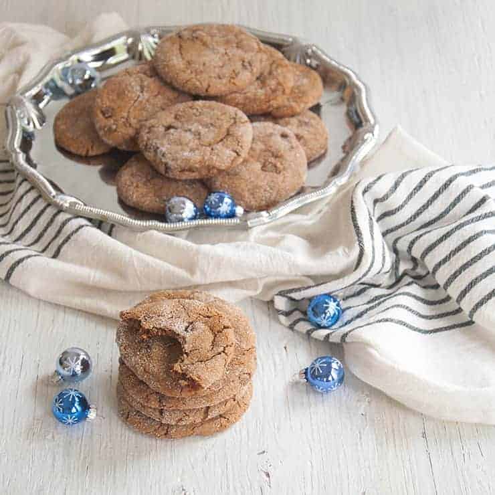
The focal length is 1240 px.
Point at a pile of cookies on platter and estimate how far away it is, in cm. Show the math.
Pixel: (203, 120)
Edges: (54, 126), (317, 116)
Size in the image = √((317 − 54)² + (126 − 116)²) = 263 px
Actual size ≈ 19.8 cm
Distance = focal length × actual size / size in the image = 1240 × 19.8 / 263 = 93.4 cm
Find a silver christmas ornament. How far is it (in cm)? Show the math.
Pixel: (72, 366)
Edges: (52, 380), (88, 354)
Size in the image = √((88 − 52)² + (380 − 354)²) = 44 px
Actual size ≈ 3.0 cm
Distance = focal length × actual size / size in the image = 1240 × 3.0 / 44 = 84.5 cm
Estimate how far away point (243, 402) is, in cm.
80.8
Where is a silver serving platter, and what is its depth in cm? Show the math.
Pixel: (100, 173)
Edges: (9, 144), (375, 122)
Size in the image = √((375 − 9)² + (144 − 122)²) = 367 px
Actual size ≈ 28.6 cm
Distance = focal length × actual size / size in the image = 1240 × 28.6 / 367 = 96.6 cm
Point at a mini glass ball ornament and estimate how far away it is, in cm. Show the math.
Pixel: (324, 374)
Edges: (299, 376), (343, 372)
Size in the image = √((343 − 299)² + (376 − 372)²) = 44 px
Actual size ≈ 2.9 cm
Distance = focal length × actual size / size in the image = 1240 × 2.9 / 44 = 81.7 cm
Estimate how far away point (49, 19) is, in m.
1.134
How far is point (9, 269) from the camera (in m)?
0.877
